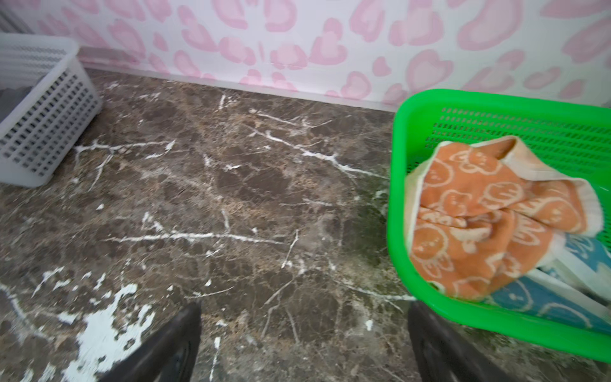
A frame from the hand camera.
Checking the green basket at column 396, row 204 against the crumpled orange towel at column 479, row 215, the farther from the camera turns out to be the crumpled orange towel.
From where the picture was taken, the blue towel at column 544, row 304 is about 24.0 centimeters away.
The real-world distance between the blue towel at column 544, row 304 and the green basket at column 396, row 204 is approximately 20.5 centimeters.
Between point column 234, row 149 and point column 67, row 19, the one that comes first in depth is point column 234, row 149.
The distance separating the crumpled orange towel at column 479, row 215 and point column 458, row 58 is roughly 24.0 centimeters.
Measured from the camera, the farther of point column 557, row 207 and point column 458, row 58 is point column 458, row 58.
